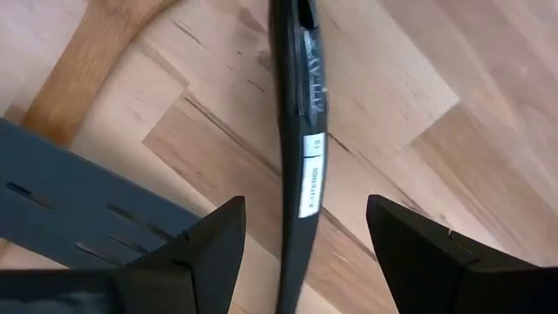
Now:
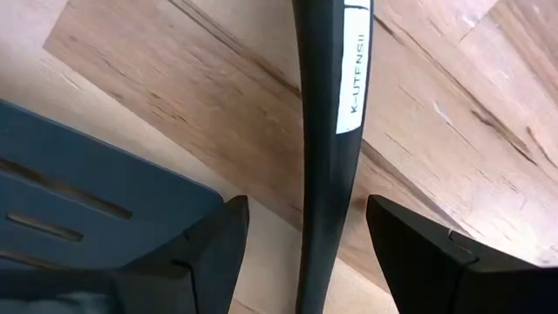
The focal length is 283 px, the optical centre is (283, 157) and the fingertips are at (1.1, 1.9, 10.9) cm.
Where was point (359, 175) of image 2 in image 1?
[323, 233]
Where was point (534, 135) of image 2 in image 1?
[446, 218]
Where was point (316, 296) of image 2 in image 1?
[290, 307]
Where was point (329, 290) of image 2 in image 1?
[299, 303]
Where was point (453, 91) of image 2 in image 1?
[389, 187]
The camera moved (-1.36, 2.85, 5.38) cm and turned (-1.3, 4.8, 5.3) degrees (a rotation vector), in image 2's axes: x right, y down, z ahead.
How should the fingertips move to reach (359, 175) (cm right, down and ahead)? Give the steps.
In image 1: (323, 233)
Lens distortion: small
With the camera's turn undone = (323, 233) rotated by (1.3, -4.8, -5.3) degrees = (305, 223)
Shift in x = 305 - 359 = -54 px
Pixels from centre = 305 - 283 = 22 px
Depth = (focal length × move right - pixels from centre × move ahead) / shift = (283 × (-1.36) - 22 × 5.38) / (-54) = (-384.88 - 118.36) / (-54) = -503.24 / (-54) = 9.3 cm
Right of the camera = (x - centre x) × depth / focal length = (359 - 283) × 9.3 / 283 = 2.5 cm
Down from the camera = (y - centre y) × depth / focal length = (175 - 157) × 9.3 / 283 = 0.6 cm
Offset = (right, down, depth) - fingertips = (2.5, 0.6, 9.3) - (1.1, 1.9, 10.9) = (1.4, -1.3, -1.6) cm
Would the fingertips close on that exact spot? maybe
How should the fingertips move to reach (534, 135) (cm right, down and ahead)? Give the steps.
In image 1: (446, 218)
Lens distortion: small
With the camera's turn undone = (446, 218) rotated by (1.3, -4.8, -5.3) degrees = (420, 195)
Shift in x = 420 - 534 = -114 px
Pixels from centre = 420 - 283 = 137 px
Depth = (focal length × move right - pixels from centre × move ahead) / shift = (283 × (-1.36) - 137 × 5.38) / (-114) = (-384.88 - 737.06) / (-114) = -1121.94 / (-114) = 9.8 cm
Right of the camera = (x - centre x) × depth / focal length = (534 - 283) × 9.8 / 283 = 8.7 cm
Down from the camera = (y - centre y) × depth / focal length = (135 - 157) × 9.8 / 283 = -0.8 cm
Offset = (right, down, depth) - fingertips = (8.7, -0.8, 9.8) - (1.1, 1.9, 10.9) = (7.6, -2.7, -1.1) cm
Would the fingertips close on that exact spot? no
